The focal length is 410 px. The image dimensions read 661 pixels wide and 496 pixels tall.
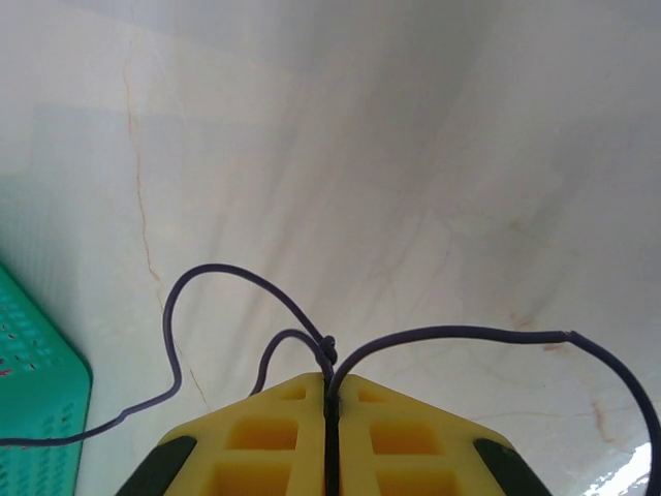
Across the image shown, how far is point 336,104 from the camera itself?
0.14 meters

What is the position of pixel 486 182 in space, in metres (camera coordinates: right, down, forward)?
(0.047, -0.020, 0.121)

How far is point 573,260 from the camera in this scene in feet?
0.37

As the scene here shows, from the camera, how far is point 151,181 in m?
0.21

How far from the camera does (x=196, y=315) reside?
20.8 cm

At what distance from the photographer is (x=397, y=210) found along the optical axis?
0.14m

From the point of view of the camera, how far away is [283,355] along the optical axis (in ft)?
0.59

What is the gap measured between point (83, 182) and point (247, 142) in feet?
0.45

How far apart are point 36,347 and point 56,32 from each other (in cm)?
19.8

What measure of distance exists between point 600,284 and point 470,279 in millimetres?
35

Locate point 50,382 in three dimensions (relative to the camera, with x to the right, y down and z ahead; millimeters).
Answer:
(-177, 85, 255)

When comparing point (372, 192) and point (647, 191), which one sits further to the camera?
point (372, 192)

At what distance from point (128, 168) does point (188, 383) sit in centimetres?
12.1

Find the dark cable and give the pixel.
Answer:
(465, 331)

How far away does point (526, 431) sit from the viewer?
0.13 meters

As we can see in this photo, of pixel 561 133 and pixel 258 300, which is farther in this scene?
pixel 258 300

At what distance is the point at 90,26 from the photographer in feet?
0.70

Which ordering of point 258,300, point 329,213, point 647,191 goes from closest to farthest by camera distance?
1. point 647,191
2. point 329,213
3. point 258,300
